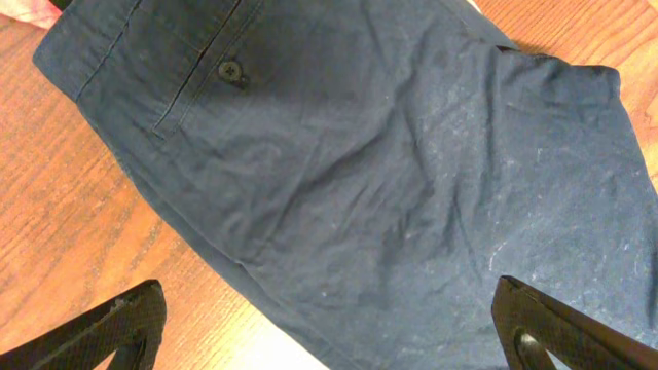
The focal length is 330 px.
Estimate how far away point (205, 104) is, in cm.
24.0
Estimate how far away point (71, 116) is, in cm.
25.2
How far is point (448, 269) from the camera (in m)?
0.26
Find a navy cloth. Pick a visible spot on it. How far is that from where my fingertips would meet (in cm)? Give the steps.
Where the fingertips would meet: pixel (325, 306), depth ≈ 9.5 cm
Navy cloth: pixel (382, 162), depth ≈ 24.8 cm
Ahead = object depth - fingertip depth = 24.8 - 9.5 = 15.3 cm
Right of the fingertips ≈ 4.3 cm
Down from the fingertips ≈ -5.0 cm
Total distance = √(ahead² + right² + down²) = √(15.3² + 4.3² + (-5.0)²) = 16.7 cm
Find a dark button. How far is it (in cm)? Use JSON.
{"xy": [229, 67], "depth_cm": 23.6}
